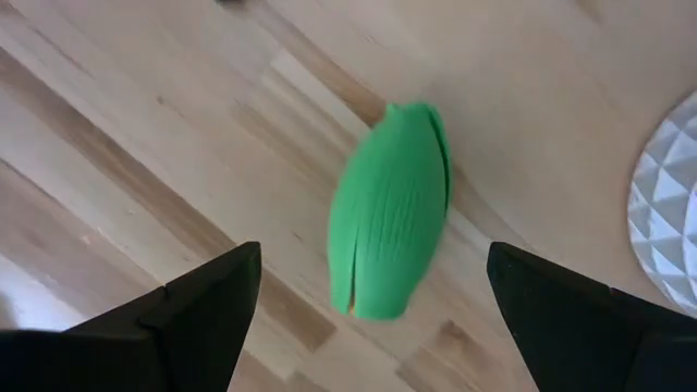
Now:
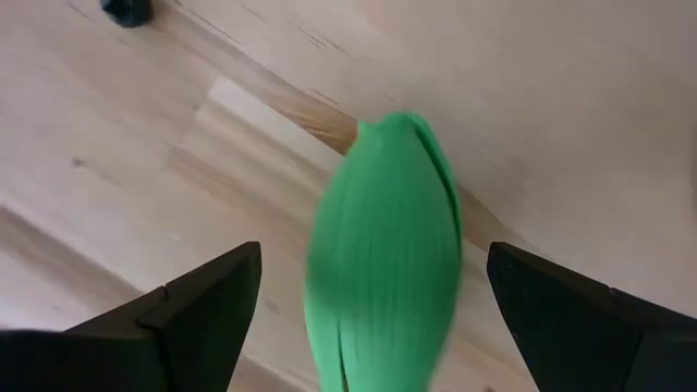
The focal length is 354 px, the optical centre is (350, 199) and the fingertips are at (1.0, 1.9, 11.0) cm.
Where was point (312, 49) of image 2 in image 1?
[355, 38]
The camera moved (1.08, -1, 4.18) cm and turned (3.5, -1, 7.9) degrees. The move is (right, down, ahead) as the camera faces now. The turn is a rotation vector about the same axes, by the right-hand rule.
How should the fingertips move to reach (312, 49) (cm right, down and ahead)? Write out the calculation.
In image 1: (355, 38)
Lens distortion: small
Corrected for the turn = (355, 38) rotated by (-3.5, 1, -7.9) degrees = (341, 64)
Parallax in x = 341 - 312 = 29 px
Pixels from centre = 341 - 350 = -9 px
Depth = (focal length * move right - pixels from centre * move ahead) / parallax = (354 * 1.08 - (-9) * 4.18) / 29 = (382.32 - (-37.62)) / 29 = 419.94 / 29 = 14.5 cm
Right of the camera = (x - centre x) * depth / focal length = (312 - 350) * 14.5 / 354 = -1.6 cm
Down from the camera = (y - centre y) * depth / focal length = (49 - 199) * 14.5 / 354 = -6.1 cm
From the fingertips = (right, down, depth) - fingertips = (-1.6, -6.1, 14.5) - (1.0, 1.9, 11.0) = (-2.6, -8.0, 3.5) cm
Between the fingers? no
